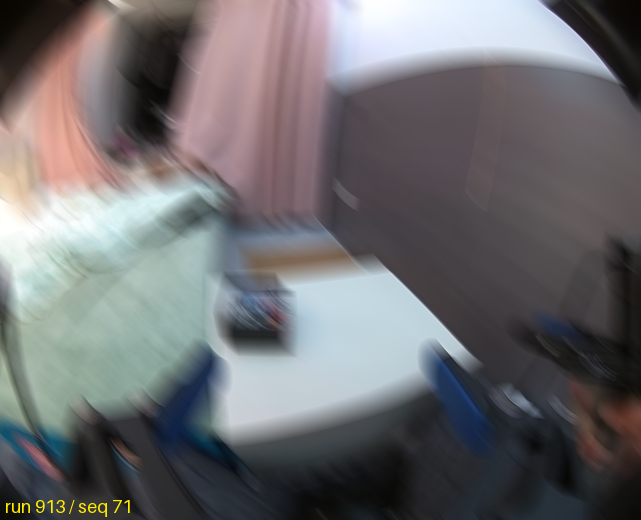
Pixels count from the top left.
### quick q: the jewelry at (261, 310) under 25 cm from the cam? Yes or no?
No

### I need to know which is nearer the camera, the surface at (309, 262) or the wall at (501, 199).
wall at (501, 199)

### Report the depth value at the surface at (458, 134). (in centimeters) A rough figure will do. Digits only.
69

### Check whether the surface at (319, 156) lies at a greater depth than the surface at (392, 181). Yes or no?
Yes

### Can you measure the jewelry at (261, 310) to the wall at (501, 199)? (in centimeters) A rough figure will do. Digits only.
75

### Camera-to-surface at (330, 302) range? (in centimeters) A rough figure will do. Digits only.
53

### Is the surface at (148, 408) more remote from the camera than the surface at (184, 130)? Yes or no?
No

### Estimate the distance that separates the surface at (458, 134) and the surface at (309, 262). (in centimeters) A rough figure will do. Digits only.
114

